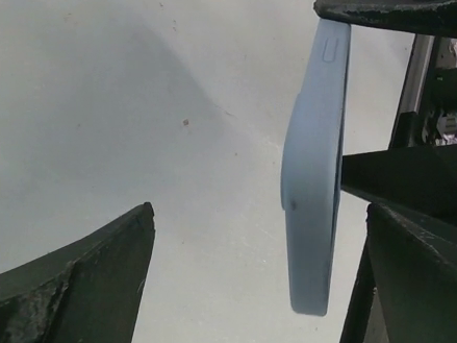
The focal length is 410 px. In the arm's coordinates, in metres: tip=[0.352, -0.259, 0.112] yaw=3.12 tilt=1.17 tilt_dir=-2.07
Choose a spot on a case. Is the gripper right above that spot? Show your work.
Case: at (317, 171)
Spot straight below the gripper: (118, 208)
Gap right in the image ≈ -0.025 m (as if seen from straight overhead; perspective puts the point's pixel right of the landing spot)
Gap up in the image ≈ 0.011 m
Image right, in the arm's axes = (cos(yaw), sin(yaw)) = (cos(3.12), sin(3.12)) = (-1.000, 0.022)
Image up, in the arm's axes = (-sin(yaw), cos(yaw)) = (-0.022, -1.000)
Move = gap right × image right + gap up × image up = -0.025 × (-1.000, 0.022) + 0.011 × (-0.022, -1.000) = (0.025, -0.012) m
Goal = tip + move = (0.352, -0.259) + (0.025, -0.012) = (0.377, -0.271) m
Distance to move = √(0.025² + (-0.012)²) = 0.028 m
Lined up (within 0.02 m)? 0.028 ≥ 0.02, so no
